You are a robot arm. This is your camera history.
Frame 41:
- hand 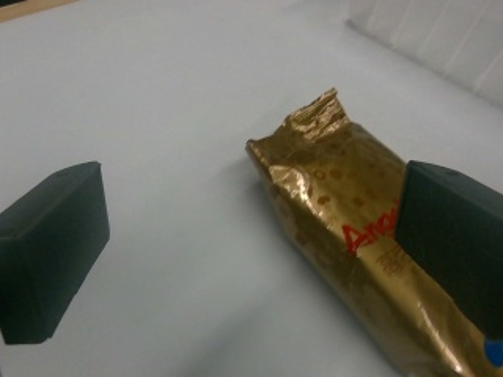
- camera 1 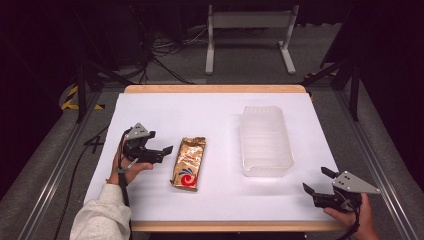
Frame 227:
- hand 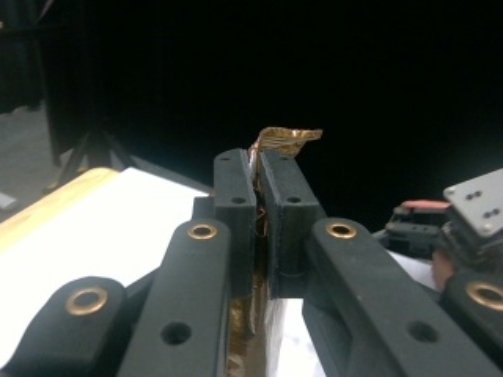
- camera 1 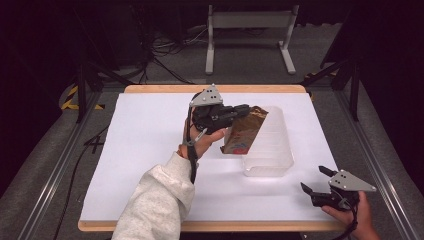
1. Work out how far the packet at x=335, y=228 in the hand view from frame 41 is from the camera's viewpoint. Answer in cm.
I'd say 15.4 cm.
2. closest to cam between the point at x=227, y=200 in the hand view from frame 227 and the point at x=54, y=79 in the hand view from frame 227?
the point at x=227, y=200 in the hand view from frame 227
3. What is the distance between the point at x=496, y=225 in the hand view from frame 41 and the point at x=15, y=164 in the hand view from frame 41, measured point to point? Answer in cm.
~21.9 cm
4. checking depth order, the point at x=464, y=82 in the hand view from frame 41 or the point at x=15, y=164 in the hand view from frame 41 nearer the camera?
The point at x=15, y=164 in the hand view from frame 41, by the look of it.
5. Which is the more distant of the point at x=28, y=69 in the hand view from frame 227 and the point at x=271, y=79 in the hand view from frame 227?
The point at x=28, y=69 in the hand view from frame 227 is further away.
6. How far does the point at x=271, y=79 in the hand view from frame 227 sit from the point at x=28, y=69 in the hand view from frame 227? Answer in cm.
Somewhere around 201.4 cm.
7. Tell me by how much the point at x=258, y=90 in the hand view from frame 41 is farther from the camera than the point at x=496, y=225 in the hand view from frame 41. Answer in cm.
Roughly 18.5 cm.
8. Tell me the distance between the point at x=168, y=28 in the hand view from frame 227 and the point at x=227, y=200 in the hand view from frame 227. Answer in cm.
~122.3 cm
